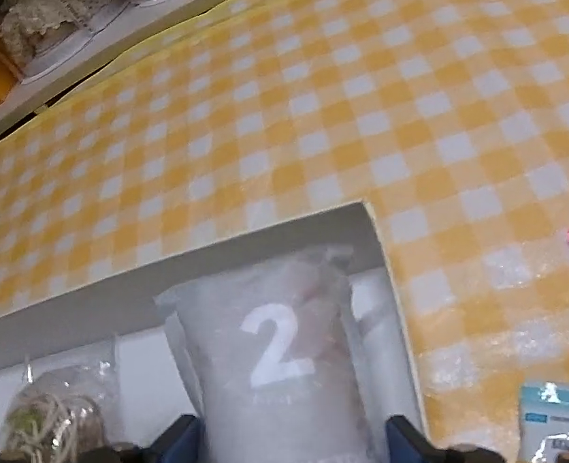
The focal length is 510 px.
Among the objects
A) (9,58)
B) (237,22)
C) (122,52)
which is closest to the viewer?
(237,22)

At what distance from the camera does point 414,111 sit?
298 millimetres

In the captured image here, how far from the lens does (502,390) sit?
19.7 cm

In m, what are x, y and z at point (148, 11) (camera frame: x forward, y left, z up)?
(0.522, 0.152, 0.252)

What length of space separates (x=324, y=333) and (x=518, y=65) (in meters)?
0.243

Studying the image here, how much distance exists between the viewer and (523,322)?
20.8 cm

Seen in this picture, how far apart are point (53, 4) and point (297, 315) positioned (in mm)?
567

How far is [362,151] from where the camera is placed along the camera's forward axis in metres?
0.297

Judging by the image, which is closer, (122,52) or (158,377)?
(158,377)

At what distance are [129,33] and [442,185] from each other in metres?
0.399

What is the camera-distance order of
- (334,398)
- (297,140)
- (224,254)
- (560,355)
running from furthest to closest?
1. (297,140)
2. (224,254)
3. (560,355)
4. (334,398)

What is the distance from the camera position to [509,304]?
0.706 ft

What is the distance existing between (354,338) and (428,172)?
0.151 meters

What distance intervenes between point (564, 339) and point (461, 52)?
0.663ft

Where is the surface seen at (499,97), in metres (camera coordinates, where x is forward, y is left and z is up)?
(0.279, -0.128, 0.084)

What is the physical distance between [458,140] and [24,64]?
0.571 m

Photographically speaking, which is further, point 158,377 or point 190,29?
point 190,29

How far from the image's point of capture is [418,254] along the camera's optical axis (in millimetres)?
247

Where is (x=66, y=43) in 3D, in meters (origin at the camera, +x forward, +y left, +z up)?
(0.562, 0.270, 0.241)

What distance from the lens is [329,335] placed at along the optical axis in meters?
0.141

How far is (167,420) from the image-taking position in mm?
240

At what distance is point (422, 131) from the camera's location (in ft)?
0.942

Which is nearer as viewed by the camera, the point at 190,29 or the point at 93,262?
the point at 93,262
